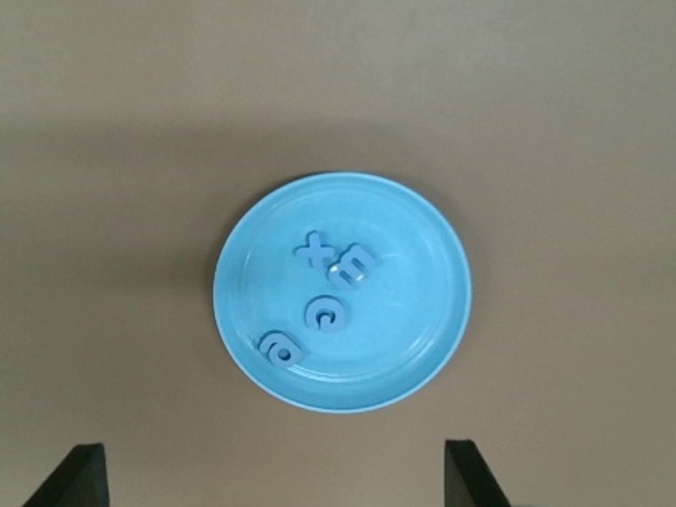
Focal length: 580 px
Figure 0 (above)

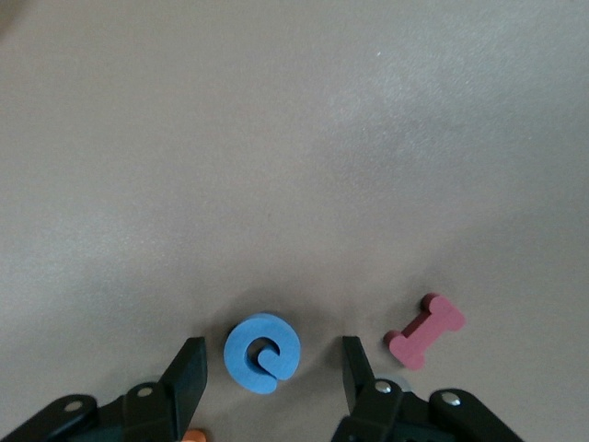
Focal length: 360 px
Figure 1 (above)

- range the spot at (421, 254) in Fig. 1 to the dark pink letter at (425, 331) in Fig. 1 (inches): 1.3
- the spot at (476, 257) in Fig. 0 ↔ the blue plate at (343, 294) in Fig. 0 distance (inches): 4.3
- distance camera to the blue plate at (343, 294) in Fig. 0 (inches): 18.2
